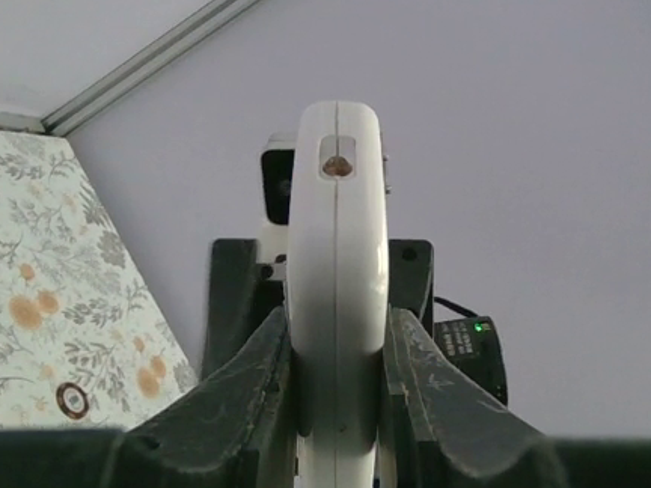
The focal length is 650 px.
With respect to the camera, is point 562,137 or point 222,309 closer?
point 222,309

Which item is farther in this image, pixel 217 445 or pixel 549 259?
pixel 549 259

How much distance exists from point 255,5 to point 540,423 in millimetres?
671

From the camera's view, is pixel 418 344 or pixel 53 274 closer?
pixel 418 344

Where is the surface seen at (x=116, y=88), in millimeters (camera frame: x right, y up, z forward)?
(-291, 218, 918)

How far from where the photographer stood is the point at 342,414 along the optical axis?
12.0 centimetres

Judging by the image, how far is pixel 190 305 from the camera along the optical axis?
3.060 feet

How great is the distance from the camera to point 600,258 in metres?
0.795

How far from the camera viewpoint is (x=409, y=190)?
85.0 cm

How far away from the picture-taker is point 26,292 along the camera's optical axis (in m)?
0.696

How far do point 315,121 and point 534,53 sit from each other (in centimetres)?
75.3

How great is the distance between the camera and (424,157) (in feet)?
2.759

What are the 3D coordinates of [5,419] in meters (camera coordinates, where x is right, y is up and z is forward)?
(-0.285, -0.156, 0.588)

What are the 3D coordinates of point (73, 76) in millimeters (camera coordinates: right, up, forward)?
(-333, 223, 869)

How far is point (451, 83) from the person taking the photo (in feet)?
2.706

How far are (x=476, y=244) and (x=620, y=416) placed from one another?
0.282 meters

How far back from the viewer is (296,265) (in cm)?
10.8

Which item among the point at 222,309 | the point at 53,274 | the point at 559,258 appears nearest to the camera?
the point at 222,309

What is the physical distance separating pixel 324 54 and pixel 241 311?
661mm

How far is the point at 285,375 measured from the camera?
103 mm

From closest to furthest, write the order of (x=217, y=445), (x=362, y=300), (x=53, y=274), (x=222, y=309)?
1. (x=217, y=445)
2. (x=362, y=300)
3. (x=222, y=309)
4. (x=53, y=274)

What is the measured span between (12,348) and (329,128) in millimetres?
611

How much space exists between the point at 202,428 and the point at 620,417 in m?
0.843
